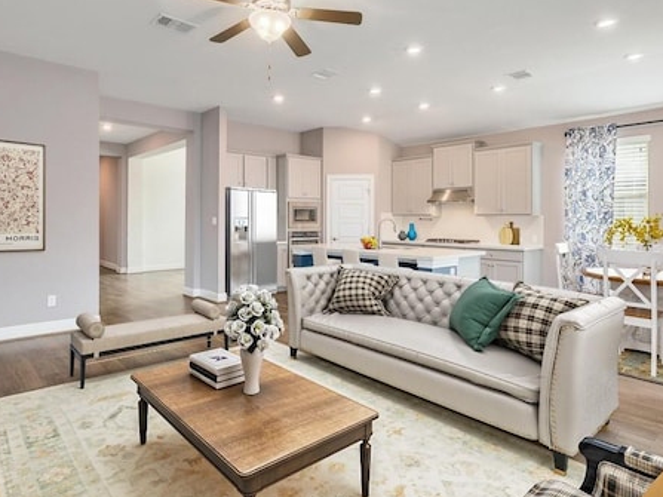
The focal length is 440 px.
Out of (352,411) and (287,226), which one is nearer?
(352,411)

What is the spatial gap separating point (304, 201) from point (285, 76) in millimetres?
2809

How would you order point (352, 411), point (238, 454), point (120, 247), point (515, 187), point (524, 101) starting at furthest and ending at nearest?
point (120, 247)
point (515, 187)
point (524, 101)
point (352, 411)
point (238, 454)

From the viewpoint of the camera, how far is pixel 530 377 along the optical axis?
2363mm

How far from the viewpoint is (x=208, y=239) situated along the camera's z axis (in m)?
6.54

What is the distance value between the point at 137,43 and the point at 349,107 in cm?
302

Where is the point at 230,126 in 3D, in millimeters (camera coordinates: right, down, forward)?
(-1615, -1933, 6870)

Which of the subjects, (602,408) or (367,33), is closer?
(602,408)

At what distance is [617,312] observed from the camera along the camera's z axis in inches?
98.3

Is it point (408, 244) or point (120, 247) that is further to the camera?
point (120, 247)

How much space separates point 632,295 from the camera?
14.9ft

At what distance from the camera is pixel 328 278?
3880 millimetres

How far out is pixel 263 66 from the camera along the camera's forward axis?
448 cm

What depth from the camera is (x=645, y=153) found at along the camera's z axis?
19.4 ft

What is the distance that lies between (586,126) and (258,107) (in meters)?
4.63

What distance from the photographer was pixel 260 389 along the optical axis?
84.8 inches

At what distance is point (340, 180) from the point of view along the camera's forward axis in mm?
7610

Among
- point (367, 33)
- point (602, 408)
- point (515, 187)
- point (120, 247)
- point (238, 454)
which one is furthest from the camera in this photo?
point (120, 247)

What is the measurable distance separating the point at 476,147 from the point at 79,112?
5805mm

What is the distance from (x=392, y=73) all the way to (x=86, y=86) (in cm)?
329

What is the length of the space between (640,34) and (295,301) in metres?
3.60

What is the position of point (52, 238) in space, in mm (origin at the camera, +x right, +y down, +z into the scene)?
(-2934, -109, 4440)

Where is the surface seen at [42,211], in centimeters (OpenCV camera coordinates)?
(-298, -38, 435)
